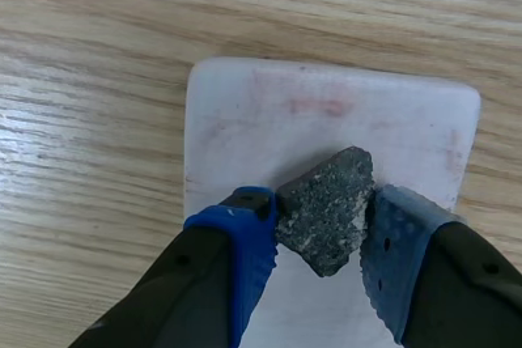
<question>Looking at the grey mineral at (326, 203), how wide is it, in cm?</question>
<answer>2.2</answer>
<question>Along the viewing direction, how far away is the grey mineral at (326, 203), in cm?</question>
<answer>12.9</answer>
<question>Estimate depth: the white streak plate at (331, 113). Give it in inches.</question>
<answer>4.5</answer>
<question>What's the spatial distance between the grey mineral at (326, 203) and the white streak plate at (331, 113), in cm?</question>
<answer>2.5</answer>
